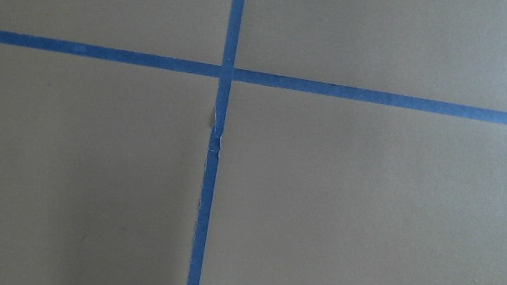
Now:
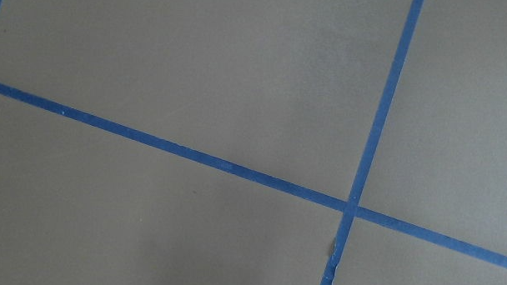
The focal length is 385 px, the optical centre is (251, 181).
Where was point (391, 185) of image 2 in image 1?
[266, 39]
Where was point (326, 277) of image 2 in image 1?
[211, 150]
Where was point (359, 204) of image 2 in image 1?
[235, 66]
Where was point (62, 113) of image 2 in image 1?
out of view
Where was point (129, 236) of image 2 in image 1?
out of view
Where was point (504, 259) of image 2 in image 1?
[393, 98]
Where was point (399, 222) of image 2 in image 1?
[279, 78]
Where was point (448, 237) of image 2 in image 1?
[333, 85]
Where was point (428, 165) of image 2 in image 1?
[302, 11]
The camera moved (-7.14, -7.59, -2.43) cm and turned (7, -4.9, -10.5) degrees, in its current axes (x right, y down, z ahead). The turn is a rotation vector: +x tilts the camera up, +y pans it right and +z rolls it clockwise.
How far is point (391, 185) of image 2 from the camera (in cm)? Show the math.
Match in image 1: (266, 39)
Lens distortion: small
Corrected for the turn = (266, 39) rotated by (-7, 4.9, 10.5) degrees = (319, 97)
Disparity in y = 97 - 185 = -88 px
Pixels from centre = 97 - 181 = -84 px
Depth = (focal length * move down - pixels from centre * move ahead) / disparity = (385 * (-7.59) - (-84) * (-2.43)) / (-88) = (-2922.15 - 204.12) / (-88) = -3126.27 / (-88) = 35.5 cm
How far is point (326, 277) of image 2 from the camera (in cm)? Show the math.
Match in image 1: (211, 150)
Lens distortion: small
Corrected for the turn = (211, 150) rotated by (-7, 4.9, 10.5) degrees = (246, 193)
Disparity in y = 193 - 277 = -84 px
Pixels from centre = 193 - 181 = 12 px
Depth = (focal length * move down - pixels from centre * move ahead) / disparity = (385 * (-7.59) - 12 * (-2.43)) / (-84) = (-2922.15 - (-29.16)) / (-84) = -2892.99 / (-84) = 34.4 cm
